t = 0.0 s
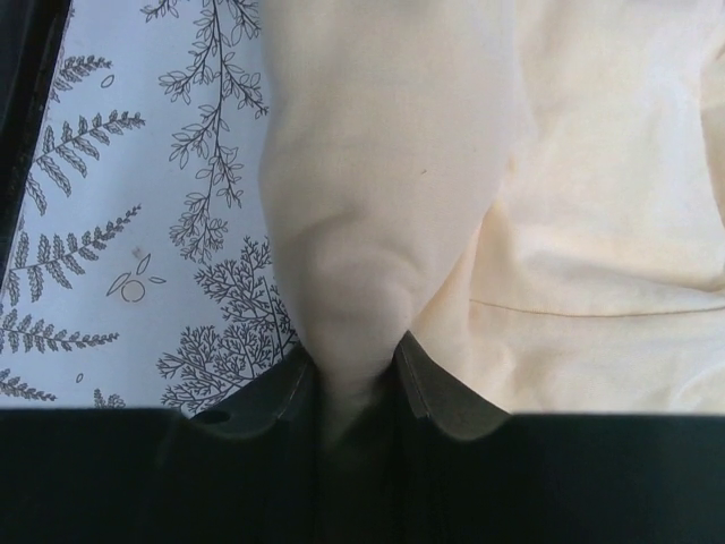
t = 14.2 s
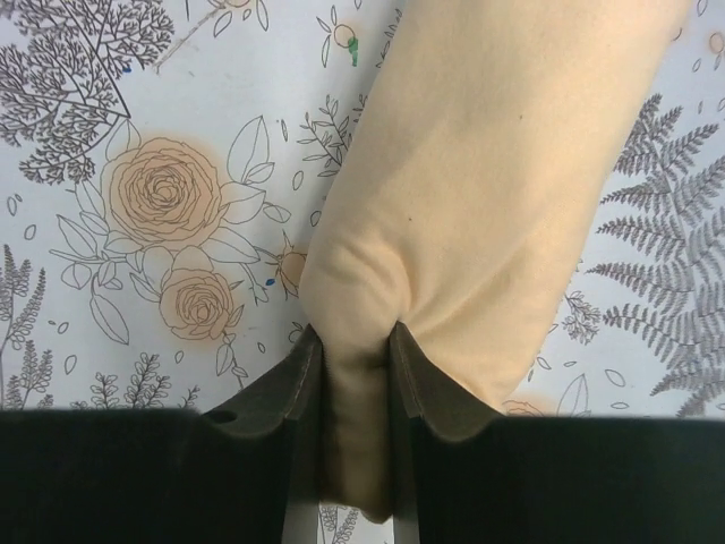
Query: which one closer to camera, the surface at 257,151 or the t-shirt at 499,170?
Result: Closer: the t-shirt at 499,170
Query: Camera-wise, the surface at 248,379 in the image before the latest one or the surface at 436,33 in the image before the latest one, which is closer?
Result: The surface at 436,33 in the image before the latest one, it seems.
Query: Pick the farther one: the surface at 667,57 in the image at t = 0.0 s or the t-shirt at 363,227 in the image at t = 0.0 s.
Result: The surface at 667,57 in the image at t = 0.0 s lies farther out.
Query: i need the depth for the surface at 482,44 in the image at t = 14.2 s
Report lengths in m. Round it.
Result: Close to 0.13 metres.
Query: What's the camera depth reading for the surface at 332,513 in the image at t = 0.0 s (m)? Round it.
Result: I'd say 0.11 metres.
